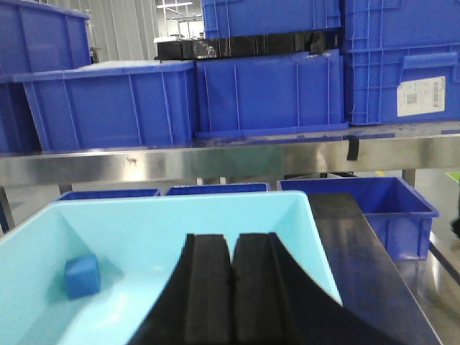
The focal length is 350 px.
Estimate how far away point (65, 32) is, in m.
0.933
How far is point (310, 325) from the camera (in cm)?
7.2
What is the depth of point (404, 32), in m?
0.723
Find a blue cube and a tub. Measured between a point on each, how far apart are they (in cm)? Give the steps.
Blue cube: pixel (81, 274), depth ≈ 41.2 cm
Tub: pixel (180, 202), depth ≈ 43.0 cm
Gap across the image ≈ 13.8 cm
Depth gap = 43.0 - 41.2 = 1.8 cm
Total distance = √(gap across the image² + depth gap²) = √(13.8² + 1.8²) = 13.9 cm
